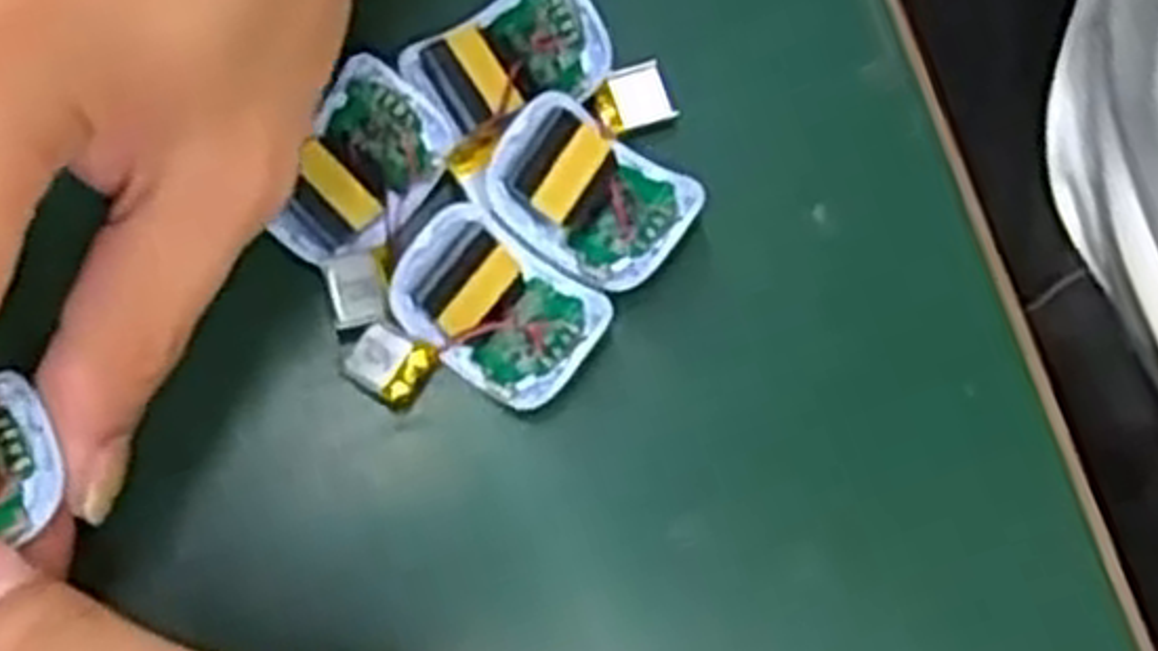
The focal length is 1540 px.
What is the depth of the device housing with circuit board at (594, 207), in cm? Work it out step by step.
Endpoints: (500, 141), (673, 254)
Real size ≈ 4.4 cm
Size in the image = sqrt((673 - 500)^2 + (254 - 141)^2) = 207 px
Distance = focal length * real size / size in the image = 1540 * 4.4 / 207 = 32.7 cm
